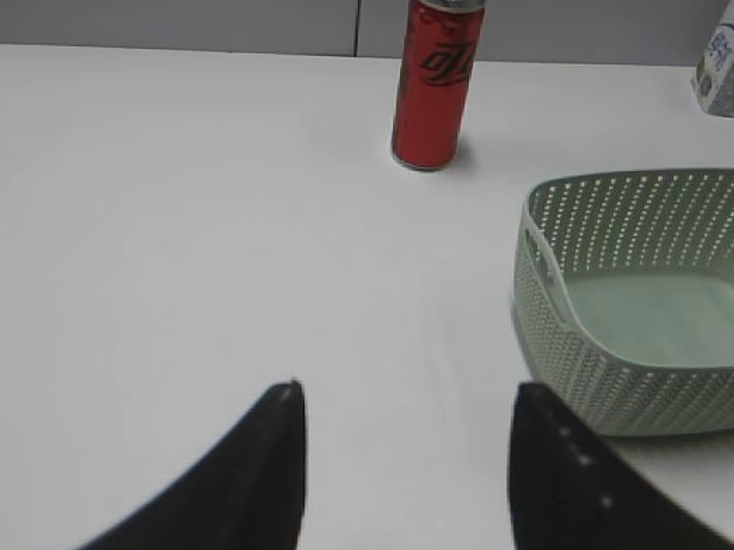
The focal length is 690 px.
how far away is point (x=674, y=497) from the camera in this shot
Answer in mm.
372 mm.
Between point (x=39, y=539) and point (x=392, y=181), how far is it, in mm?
343 mm.
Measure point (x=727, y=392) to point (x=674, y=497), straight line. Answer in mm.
67 mm.
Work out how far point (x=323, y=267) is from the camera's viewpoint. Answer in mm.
479 mm.
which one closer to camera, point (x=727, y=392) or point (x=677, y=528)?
Point (x=677, y=528).
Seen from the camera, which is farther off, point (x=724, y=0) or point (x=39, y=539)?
Point (x=724, y=0).
